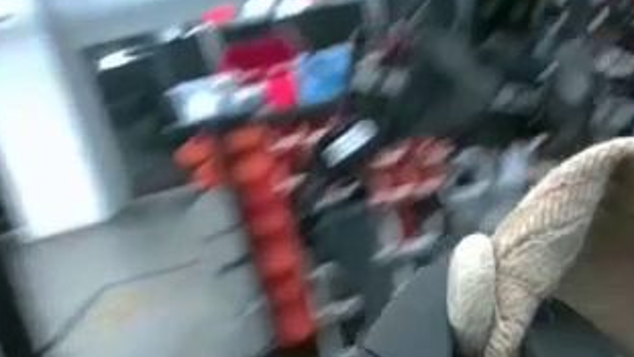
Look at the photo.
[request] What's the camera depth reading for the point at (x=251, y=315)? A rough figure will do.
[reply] 3.0 m
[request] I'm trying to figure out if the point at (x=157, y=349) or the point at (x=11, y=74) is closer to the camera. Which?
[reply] the point at (x=157, y=349)
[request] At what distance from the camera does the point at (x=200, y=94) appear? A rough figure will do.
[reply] 3.0 m
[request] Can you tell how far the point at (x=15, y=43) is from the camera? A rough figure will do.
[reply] 5.1 m
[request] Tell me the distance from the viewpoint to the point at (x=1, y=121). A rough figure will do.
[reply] 5.2 m
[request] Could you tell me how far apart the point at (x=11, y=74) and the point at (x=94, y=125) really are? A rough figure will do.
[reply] 0.7 m
